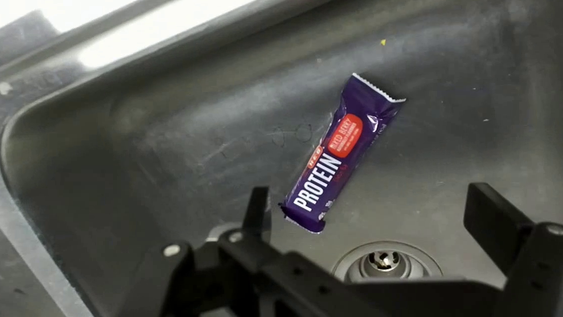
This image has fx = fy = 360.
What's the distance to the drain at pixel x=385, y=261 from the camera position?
It's 35.9 cm away.
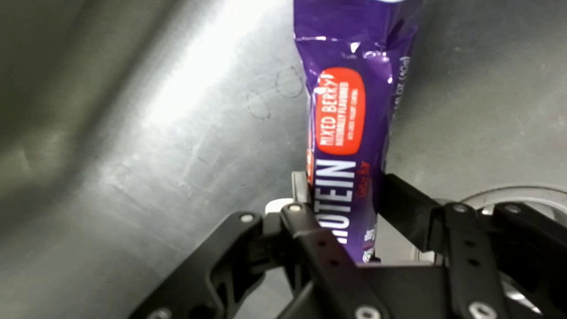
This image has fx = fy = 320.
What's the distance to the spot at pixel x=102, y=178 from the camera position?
It's 21.9 cm away.
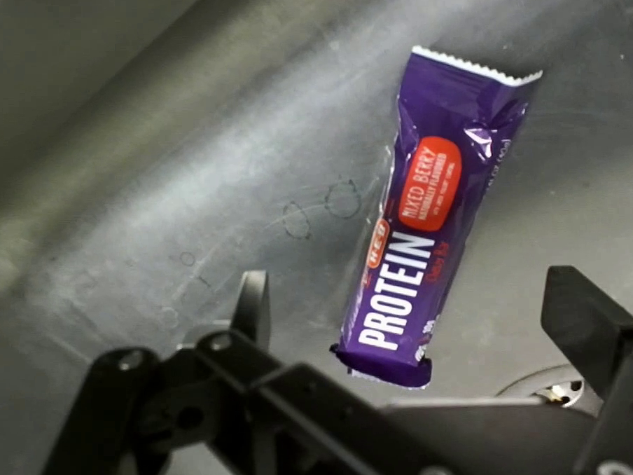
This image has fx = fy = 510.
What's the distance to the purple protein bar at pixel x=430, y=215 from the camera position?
It's 20.0 cm away.
